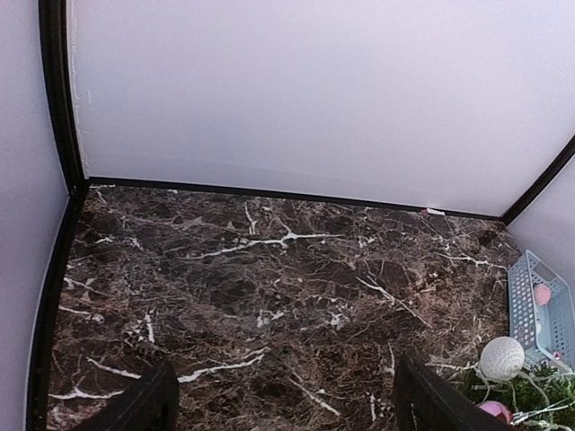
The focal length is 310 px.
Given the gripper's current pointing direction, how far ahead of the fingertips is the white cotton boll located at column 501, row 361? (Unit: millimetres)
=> 88 mm
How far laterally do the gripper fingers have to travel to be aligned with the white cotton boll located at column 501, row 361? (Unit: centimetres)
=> right by 21.6 cm
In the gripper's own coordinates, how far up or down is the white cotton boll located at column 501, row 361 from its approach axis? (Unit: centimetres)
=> down by 13.6 cm
